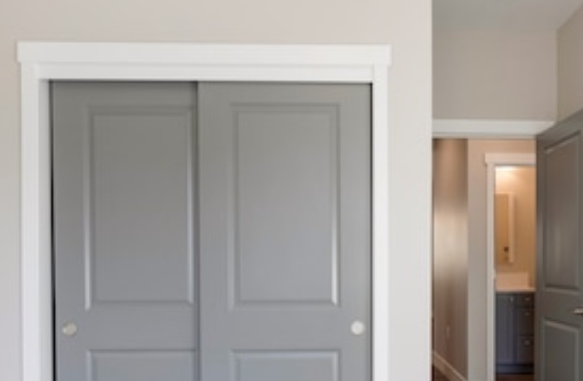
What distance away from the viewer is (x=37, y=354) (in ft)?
8.68

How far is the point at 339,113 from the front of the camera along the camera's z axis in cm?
270

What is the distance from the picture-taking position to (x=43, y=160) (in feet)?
9.16

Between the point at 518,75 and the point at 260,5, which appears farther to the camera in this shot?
the point at 518,75

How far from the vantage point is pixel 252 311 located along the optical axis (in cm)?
265

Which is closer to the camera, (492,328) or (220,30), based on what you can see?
(220,30)

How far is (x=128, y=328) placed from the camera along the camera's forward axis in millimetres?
2734

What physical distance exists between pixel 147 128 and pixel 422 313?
145 cm

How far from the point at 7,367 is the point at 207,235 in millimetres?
1009

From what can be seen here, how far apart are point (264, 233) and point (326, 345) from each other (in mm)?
564

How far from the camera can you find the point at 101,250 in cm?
278

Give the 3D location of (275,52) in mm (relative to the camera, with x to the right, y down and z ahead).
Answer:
(-51, -566, 2713)

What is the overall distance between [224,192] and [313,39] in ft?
2.49

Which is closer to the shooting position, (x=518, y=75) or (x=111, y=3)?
(x=111, y=3)

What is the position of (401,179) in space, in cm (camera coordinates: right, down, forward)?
(48, -4, 259)

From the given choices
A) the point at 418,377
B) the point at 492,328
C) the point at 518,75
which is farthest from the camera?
the point at 492,328

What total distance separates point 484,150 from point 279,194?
122 inches

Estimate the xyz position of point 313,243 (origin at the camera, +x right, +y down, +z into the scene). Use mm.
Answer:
(105, 243, 2653)

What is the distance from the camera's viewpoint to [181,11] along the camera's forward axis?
2.79 metres

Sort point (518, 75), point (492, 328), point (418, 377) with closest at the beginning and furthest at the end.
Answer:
point (418, 377)
point (518, 75)
point (492, 328)

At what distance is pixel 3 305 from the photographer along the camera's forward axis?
2.69 metres

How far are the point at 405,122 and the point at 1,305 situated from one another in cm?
188

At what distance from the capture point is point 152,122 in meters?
2.84
